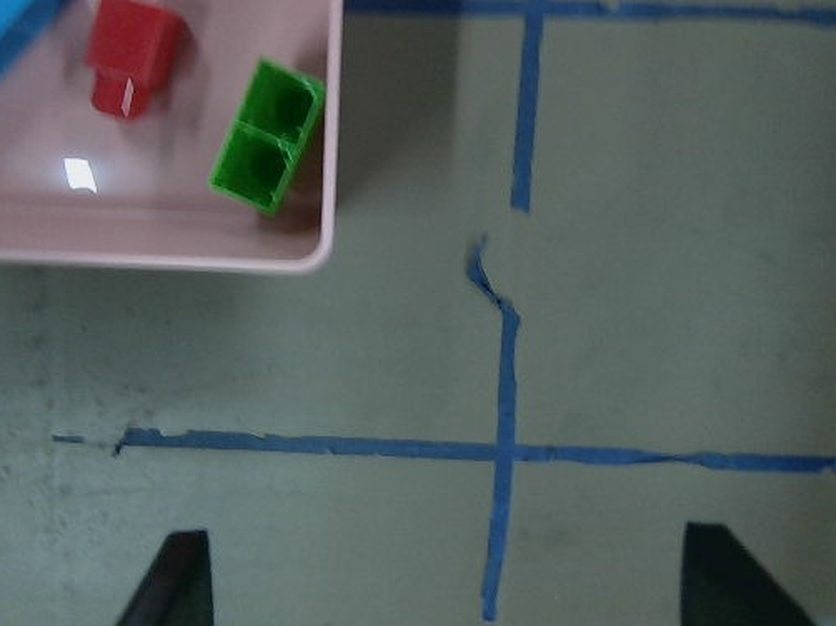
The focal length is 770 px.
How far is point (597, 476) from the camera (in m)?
0.424
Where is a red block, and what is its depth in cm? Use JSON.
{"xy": [135, 37], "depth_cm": 35.7}
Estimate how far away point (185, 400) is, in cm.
42.2
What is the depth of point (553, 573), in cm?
43.4
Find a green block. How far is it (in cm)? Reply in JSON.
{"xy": [278, 115], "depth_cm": 36.3}
